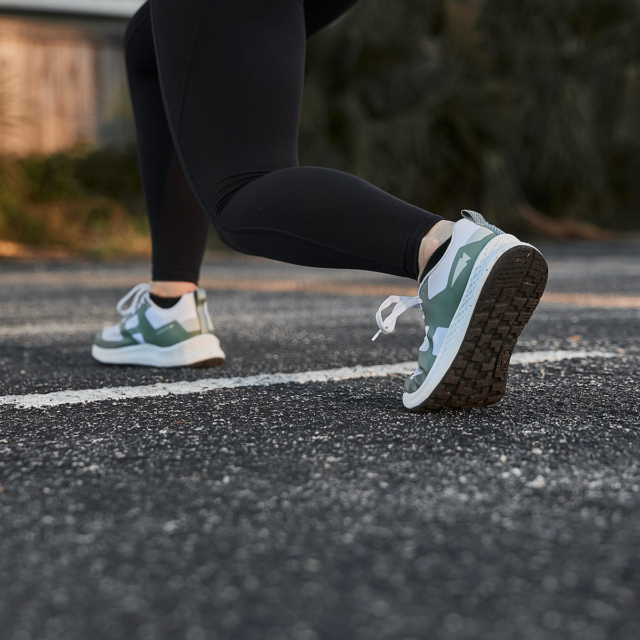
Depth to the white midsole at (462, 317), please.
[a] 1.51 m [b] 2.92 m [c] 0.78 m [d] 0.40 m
[a] 1.51 m
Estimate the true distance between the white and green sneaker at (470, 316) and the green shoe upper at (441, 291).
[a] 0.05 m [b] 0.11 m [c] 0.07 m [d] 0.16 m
[a] 0.05 m
